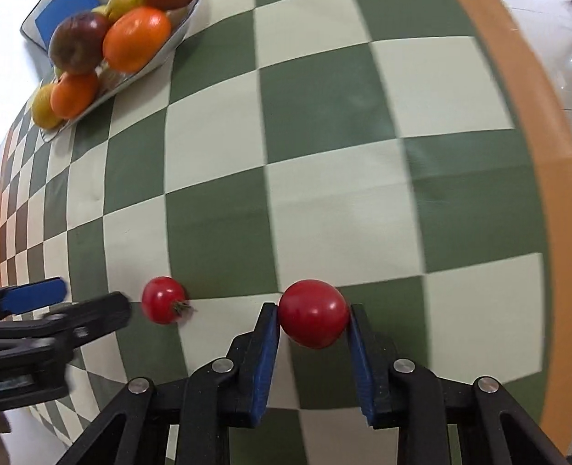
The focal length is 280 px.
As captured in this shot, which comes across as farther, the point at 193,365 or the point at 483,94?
the point at 193,365

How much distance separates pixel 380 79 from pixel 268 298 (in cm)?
16.1

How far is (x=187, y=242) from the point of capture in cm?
19.8

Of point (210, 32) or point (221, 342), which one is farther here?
point (210, 32)

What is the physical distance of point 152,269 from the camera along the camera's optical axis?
20.8 centimetres

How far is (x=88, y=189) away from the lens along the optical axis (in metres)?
0.251

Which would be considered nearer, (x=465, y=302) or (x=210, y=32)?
(x=465, y=302)

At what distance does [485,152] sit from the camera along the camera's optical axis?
0.137m

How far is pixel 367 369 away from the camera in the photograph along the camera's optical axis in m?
0.076

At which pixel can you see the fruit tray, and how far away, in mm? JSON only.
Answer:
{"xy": [163, 52], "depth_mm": 190}

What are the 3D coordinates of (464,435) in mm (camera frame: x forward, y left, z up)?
(53, -49, -59)

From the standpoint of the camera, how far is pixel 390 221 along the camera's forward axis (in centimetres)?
15.4

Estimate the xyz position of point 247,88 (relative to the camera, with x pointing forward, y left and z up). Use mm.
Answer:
(192, 31, 108)

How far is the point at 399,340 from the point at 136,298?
0.670ft

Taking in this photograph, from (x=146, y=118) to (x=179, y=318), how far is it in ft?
0.590

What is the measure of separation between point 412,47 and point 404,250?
0.145m

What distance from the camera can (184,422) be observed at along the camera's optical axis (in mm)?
54

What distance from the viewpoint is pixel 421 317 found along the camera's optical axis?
5.66 inches
